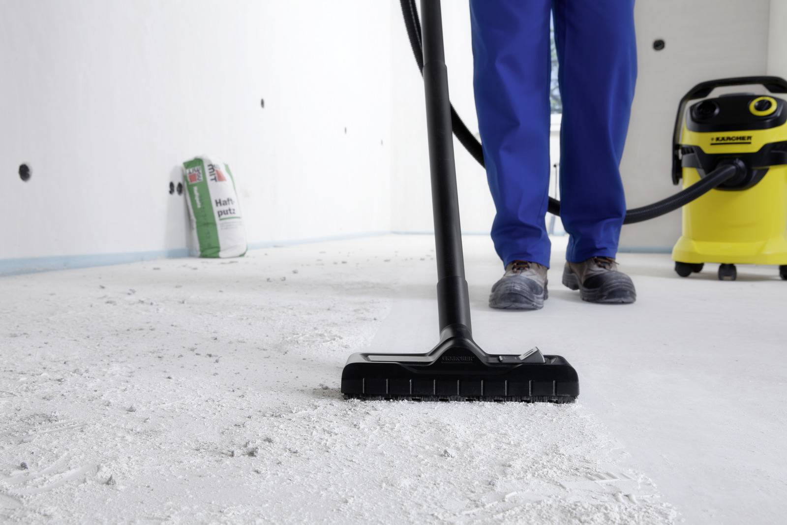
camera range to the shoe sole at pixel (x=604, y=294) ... 222 centimetres.
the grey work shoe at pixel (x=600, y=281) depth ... 224 centimetres.
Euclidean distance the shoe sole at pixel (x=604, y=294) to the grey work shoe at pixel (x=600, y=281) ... 4 centimetres.
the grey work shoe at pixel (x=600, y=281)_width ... 12 centimetres.
